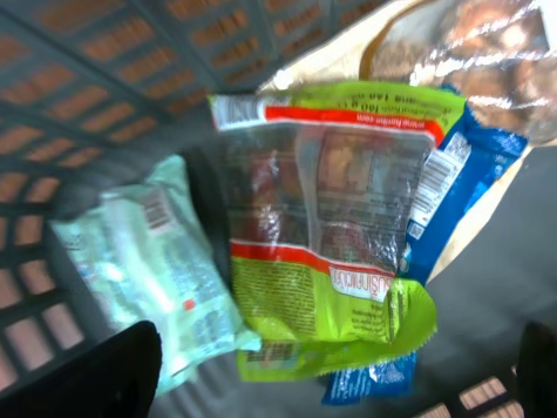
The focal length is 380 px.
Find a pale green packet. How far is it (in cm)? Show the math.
Position in the image: (135, 242)
Opposite edges: (115, 189), (207, 357)
Size in the image = sqrt((207 - 115)^2 + (357 - 189)^2) = 192 px
True size ≈ 11.0 cm
Depth = focal length * true size / size in the image = 380 * 11.0 / 192 = 21.8 cm
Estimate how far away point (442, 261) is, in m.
0.234
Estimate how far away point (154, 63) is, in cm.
17.0
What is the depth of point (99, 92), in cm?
17.0
